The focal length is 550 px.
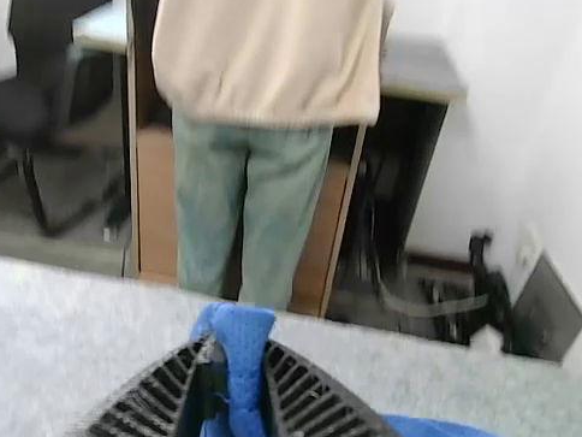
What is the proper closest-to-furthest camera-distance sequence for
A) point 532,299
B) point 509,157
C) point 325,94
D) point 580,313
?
point 325,94 → point 580,313 → point 532,299 → point 509,157

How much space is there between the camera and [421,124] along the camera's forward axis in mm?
1712

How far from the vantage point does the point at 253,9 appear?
2.984 ft

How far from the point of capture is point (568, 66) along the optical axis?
4.870 ft

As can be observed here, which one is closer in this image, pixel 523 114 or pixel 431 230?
pixel 523 114

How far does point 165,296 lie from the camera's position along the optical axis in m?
0.64

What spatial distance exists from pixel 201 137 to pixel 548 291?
3.204 feet

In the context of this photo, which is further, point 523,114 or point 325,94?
point 523,114

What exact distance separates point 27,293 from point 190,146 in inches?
20.98

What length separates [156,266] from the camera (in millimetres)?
1573

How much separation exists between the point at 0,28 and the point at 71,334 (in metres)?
1.80

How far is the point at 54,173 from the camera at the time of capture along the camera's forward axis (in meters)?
2.25

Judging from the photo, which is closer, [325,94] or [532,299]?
[325,94]

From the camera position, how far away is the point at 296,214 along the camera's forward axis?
45.46 inches

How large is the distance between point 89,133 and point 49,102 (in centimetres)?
15.1

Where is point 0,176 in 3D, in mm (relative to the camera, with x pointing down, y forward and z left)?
(-172, 2189, 1184)

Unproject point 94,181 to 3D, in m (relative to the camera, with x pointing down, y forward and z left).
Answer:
(-0.155, 2.245, 0.817)

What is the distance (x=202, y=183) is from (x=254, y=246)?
0.19 m

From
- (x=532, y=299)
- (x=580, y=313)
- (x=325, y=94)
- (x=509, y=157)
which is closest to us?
(x=325, y=94)

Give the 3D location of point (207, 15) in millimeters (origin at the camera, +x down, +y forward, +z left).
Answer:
(-339, 923, 140)

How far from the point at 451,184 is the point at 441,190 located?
3.8cm

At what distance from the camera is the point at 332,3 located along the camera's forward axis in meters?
0.90

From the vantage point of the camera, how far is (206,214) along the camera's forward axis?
1174mm
